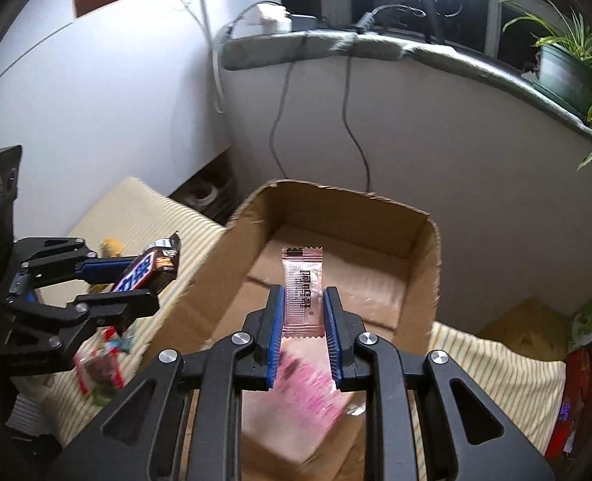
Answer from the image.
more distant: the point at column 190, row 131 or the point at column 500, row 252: The point at column 190, row 131
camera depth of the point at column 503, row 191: 30.0 cm
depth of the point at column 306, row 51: 33.5 cm
